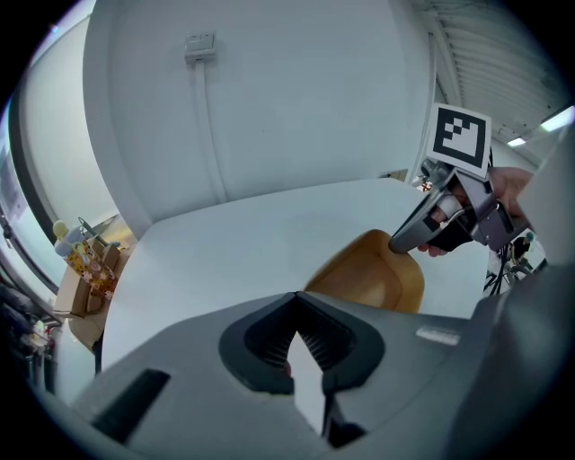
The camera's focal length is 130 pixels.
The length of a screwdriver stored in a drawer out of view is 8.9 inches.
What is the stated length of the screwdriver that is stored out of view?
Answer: The stated length of the screwdriver is 8.9 inches.
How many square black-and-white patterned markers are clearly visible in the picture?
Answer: There is one such marker clearly visible.
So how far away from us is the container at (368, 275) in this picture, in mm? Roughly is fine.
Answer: 157
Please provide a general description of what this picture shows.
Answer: The picture shows a wide-angle view of a table against a wall, where a hand at the right operates a gripper device beside a tan bowl-like container, with the camera's own gripper in the foreground and assorted items at the left.
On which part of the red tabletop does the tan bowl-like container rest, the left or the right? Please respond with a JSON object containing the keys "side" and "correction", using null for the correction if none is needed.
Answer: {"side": "right", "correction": "The tabletop is white, not red."}
